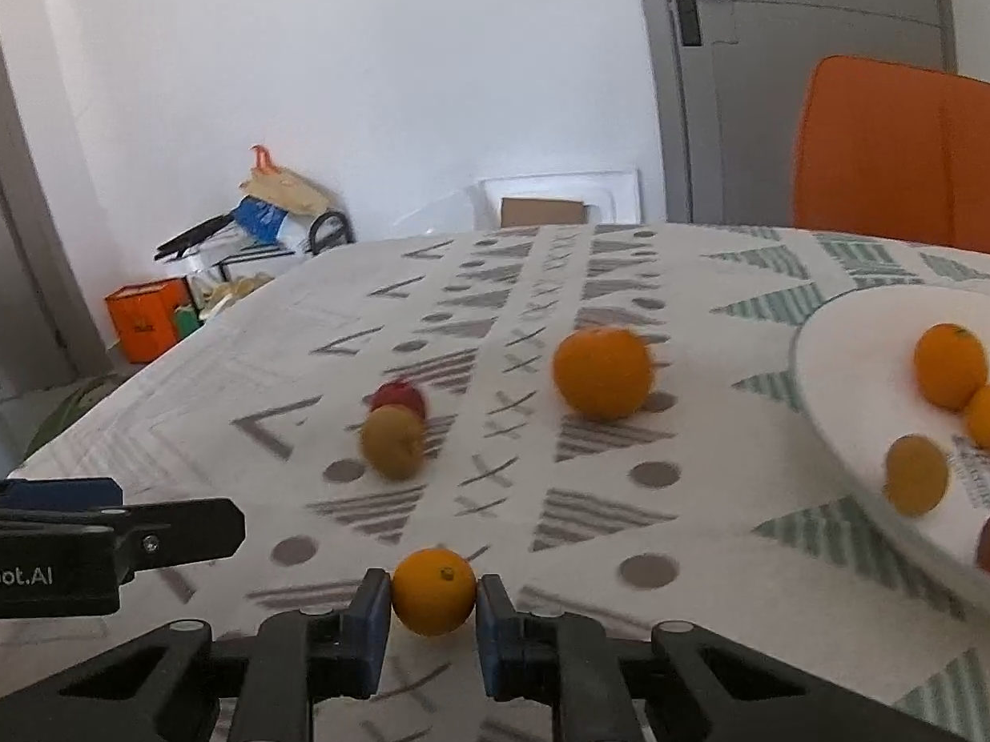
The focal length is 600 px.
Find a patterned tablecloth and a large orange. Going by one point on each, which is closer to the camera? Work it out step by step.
Patterned tablecloth: pixel (500, 297), depth ≈ 36.2 cm
Large orange: pixel (603, 373), depth ≈ 22.7 cm
Comparison: 22.7 < 36.2
Closer to the camera: large orange
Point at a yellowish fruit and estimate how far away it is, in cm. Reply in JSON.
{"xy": [917, 474], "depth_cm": 14.7}
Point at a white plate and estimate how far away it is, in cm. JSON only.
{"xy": [853, 346], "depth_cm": 20.2}
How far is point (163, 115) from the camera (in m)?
1.81
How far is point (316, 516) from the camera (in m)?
0.23
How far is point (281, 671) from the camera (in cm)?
7.5
